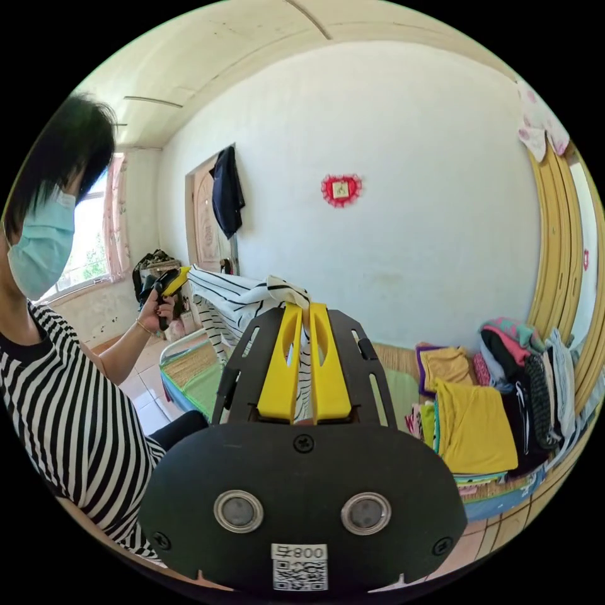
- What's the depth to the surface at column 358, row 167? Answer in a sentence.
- The depth of the surface at column 358, row 167 is 3.2 ft.
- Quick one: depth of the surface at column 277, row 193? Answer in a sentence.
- The distance from the camera to the surface at column 277, row 193 comes out to 4.1 ft.
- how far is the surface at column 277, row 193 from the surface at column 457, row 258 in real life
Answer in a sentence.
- A straight line from the surface at column 457, row 258 to the surface at column 277, row 193 would be 4.7 ft long.
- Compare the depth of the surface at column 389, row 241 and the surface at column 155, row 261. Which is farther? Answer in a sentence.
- From the camera's viewpoint, the farther of the surface at column 389, row 241 and the surface at column 155, row 261 is the surface at column 155, row 261.
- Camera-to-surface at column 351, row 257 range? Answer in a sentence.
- Looking through the camera, the surface at column 351, row 257 is about 4.0 ft away.
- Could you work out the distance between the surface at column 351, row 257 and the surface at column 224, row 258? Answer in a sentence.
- The surface at column 351, row 257 and the surface at column 224, row 258 are 4.3 ft apart.
